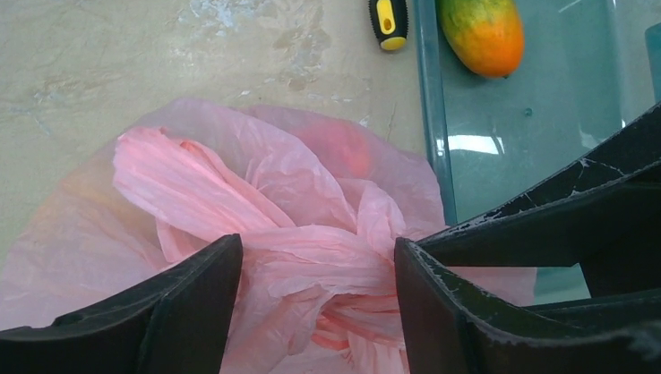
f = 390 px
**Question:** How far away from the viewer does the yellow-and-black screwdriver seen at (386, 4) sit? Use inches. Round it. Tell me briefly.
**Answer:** Roughly 12 inches from the viewpoint.

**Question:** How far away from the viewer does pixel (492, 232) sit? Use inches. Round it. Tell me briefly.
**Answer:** Roughly 5 inches from the viewpoint.

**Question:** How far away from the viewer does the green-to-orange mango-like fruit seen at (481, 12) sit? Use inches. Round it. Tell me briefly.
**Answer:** Roughly 11 inches from the viewpoint.

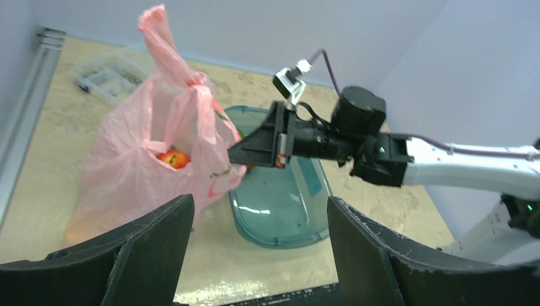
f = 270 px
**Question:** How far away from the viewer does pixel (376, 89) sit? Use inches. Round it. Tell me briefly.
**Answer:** Roughly 48 inches from the viewpoint.

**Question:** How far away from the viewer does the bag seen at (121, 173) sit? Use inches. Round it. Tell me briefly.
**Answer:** Roughly 14 inches from the viewpoint.

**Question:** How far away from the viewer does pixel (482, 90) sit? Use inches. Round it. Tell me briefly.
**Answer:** Roughly 32 inches from the viewpoint.

